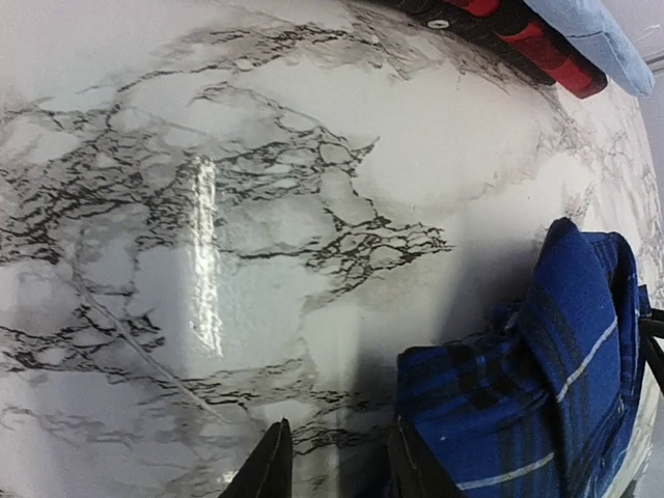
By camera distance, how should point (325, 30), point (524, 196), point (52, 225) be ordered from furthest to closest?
point (524, 196) → point (325, 30) → point (52, 225)

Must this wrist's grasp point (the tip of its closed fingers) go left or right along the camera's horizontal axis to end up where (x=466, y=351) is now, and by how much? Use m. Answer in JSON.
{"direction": "right", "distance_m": 0.040}

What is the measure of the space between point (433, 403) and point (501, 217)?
0.381 ft

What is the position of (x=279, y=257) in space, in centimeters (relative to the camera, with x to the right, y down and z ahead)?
(-2.0, 0.1, 11.6)

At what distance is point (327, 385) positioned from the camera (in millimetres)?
121

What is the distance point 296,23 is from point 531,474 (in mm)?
191

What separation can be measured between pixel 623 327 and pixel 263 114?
223mm

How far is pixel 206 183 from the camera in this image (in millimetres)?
106

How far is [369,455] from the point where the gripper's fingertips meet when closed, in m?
0.046

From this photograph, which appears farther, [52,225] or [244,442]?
[244,442]

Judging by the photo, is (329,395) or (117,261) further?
(329,395)

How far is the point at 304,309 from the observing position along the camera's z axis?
0.119 metres

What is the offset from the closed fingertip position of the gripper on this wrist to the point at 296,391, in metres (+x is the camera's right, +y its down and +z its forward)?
(-0.016, -0.006, 0.022)

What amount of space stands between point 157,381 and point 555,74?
0.258 metres

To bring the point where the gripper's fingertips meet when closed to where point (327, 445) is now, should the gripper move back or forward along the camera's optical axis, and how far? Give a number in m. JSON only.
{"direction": "forward", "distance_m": 0.026}

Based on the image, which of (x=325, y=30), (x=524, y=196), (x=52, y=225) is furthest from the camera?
(x=524, y=196)

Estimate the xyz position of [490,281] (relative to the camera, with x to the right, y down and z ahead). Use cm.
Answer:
(7.6, 1.3, 16.4)

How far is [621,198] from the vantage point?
0.287 meters

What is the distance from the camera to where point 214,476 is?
9.9 cm

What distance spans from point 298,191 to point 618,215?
13.30 inches

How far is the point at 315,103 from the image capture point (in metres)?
0.125

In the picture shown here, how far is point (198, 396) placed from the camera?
0.100 meters

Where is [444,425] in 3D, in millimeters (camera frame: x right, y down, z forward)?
(31, 49, 90)

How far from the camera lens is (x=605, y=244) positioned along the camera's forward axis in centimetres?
17.1

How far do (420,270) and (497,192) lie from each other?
0.070 meters

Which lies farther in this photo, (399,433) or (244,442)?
(244,442)

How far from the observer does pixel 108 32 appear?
89 millimetres
